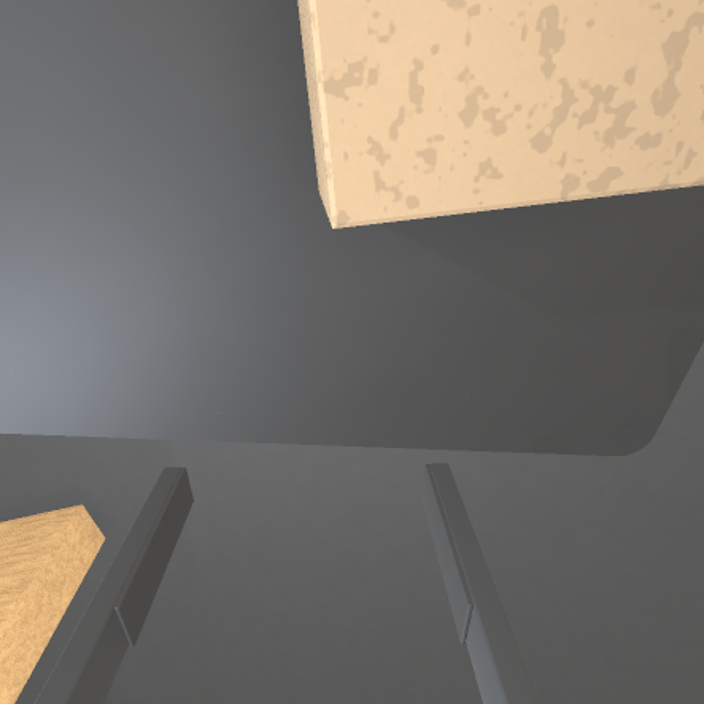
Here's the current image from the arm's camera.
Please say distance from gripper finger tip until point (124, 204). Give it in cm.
12.6 cm
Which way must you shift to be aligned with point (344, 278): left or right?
right
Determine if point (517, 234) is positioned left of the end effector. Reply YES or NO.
NO
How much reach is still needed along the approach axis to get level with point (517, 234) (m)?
0.079 m
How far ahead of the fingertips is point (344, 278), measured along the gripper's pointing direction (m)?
0.075 m
